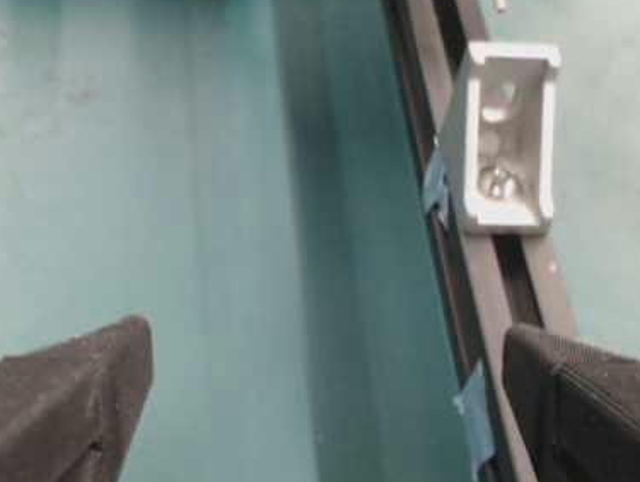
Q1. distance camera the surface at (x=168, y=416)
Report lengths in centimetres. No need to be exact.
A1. Approx. 23 cm

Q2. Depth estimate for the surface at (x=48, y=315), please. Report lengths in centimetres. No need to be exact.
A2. Approx. 24 cm

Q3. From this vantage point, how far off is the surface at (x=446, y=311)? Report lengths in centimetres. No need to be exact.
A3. Approx. 23 cm

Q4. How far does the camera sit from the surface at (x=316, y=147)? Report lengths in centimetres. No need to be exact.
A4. Approx. 29 cm

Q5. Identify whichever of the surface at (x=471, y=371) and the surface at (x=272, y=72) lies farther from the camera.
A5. The surface at (x=272, y=72)

